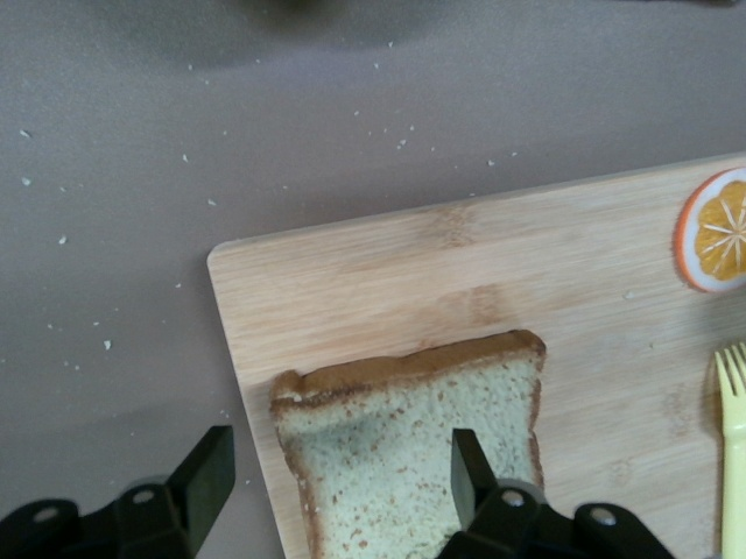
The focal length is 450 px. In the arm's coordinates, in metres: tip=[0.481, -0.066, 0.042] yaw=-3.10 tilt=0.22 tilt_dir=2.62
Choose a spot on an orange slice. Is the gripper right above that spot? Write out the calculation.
Orange slice: at (713, 230)
Where the gripper would land: (340, 420)
Error right in the image ~ 0.176 m
Error up in the image ~ 0.069 m
Image right, in the arm's axes = (cos(yaw), sin(yaw)) = (cos(-3.10), sin(-3.10)) = (-0.999, -0.042)
Image up, in the arm's axes = (-sin(yaw), cos(yaw)) = (0.042, -0.999)
Move = error right * image right + error up * image up = 0.176 * (-0.999, -0.042) + 0.069 * (0.042, -0.999) = (-0.173, -0.076) m
Target = tip + move = (0.481, -0.066) + (-0.173, -0.076) = (0.308, -0.142) m
Length of the move = sqrt((-0.173)**2 + (-0.076)**2) = 0.189 m
Lined up (within 0.02 m)? 0.189 >= 0.02, so no
